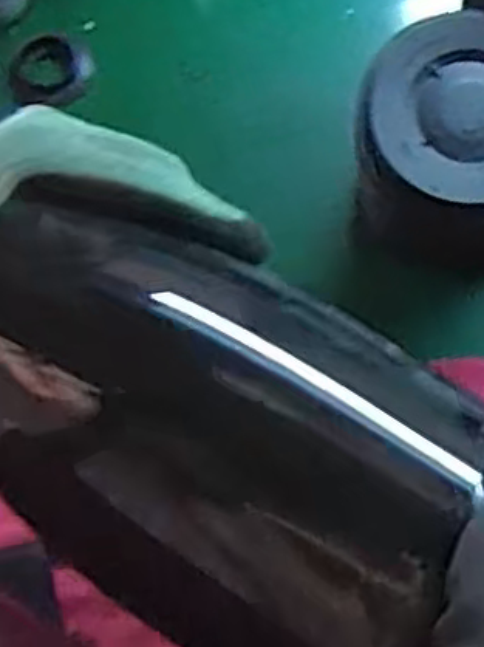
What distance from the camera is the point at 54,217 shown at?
36.4 centimetres

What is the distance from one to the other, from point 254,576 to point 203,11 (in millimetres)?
436

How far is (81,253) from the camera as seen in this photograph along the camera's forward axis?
360 millimetres

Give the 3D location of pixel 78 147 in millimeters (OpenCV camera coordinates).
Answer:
(-58, -63, 373)

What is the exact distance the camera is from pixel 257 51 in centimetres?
67.9

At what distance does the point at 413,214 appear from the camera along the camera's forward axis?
0.671 metres

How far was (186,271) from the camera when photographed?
0.364 meters

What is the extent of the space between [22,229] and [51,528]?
0.101 meters

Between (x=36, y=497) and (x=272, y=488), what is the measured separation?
0.260 feet

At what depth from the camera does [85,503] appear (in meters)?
0.365

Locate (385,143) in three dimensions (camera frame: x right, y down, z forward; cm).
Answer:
(7.6, -9.5, 53.6)

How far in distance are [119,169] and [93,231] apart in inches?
1.01

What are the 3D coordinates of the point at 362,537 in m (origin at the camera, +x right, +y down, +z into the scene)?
(0.041, 0.072, 0.358)

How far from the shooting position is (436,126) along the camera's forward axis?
53.8 centimetres

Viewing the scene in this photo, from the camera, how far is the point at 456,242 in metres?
0.676

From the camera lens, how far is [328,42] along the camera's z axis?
0.677 meters
